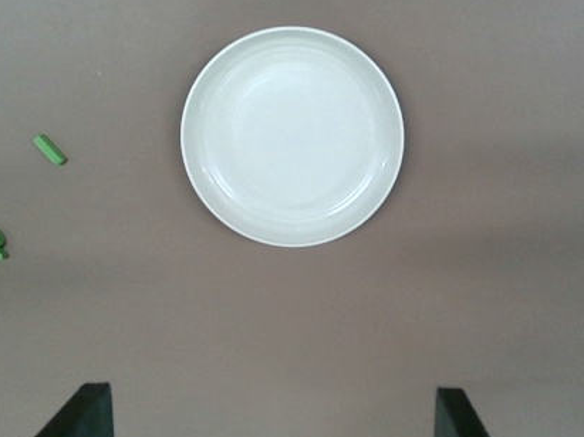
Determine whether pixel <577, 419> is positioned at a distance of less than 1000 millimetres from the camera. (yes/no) yes
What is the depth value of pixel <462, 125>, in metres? 0.499 metres
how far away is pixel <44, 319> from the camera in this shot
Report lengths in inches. 22.9 inches
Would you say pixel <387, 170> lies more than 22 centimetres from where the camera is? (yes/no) yes
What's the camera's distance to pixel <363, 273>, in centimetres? 54.6 centimetres
